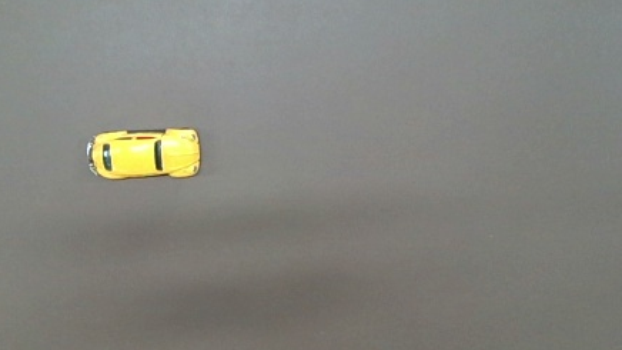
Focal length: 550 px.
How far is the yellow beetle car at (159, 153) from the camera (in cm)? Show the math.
Actual span: about 11.0 cm
Edge pixels: (87, 155), (200, 152)
Span in pixels = sqrt((200 - 87)^2 + (155 - 152)^2) = 113 px
Depth = focal length * actual span / span in pixels = 550 * 11.0 / 113 = 53.5 cm
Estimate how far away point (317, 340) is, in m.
0.604
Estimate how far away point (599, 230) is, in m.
0.580
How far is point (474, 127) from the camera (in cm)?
55.4
